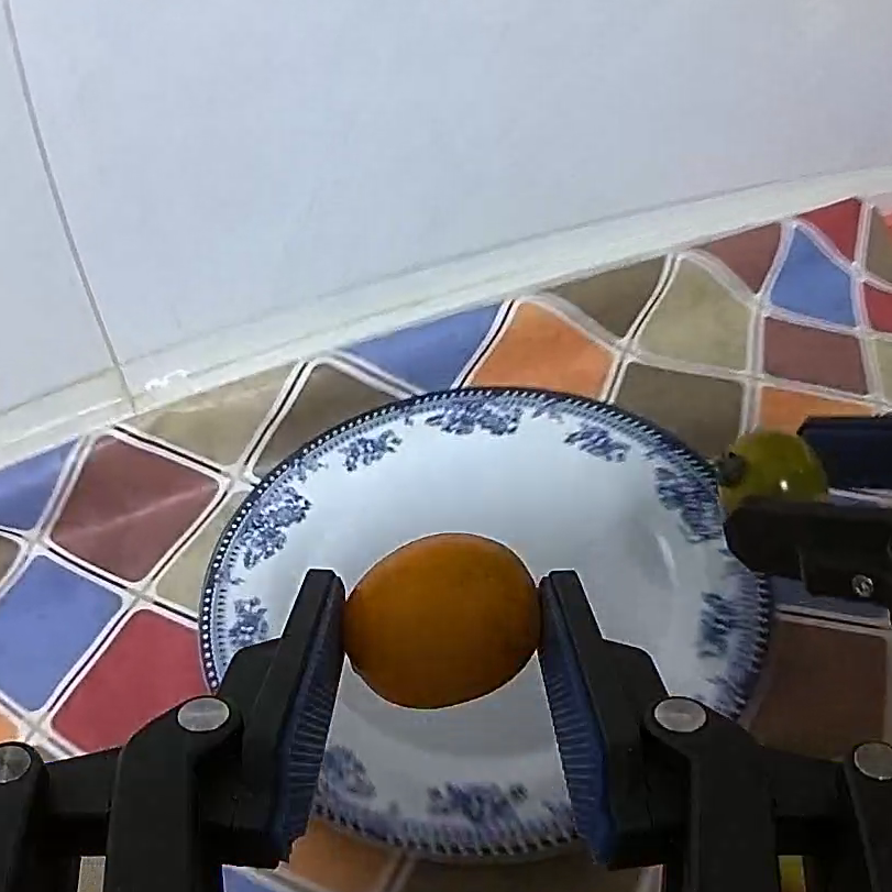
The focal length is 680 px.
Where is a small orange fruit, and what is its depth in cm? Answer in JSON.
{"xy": [444, 620], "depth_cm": 11.0}
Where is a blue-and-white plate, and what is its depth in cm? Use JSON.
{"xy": [572, 482], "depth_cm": 29.5}
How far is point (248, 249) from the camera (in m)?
0.300
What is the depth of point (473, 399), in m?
0.333
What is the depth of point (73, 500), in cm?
28.7
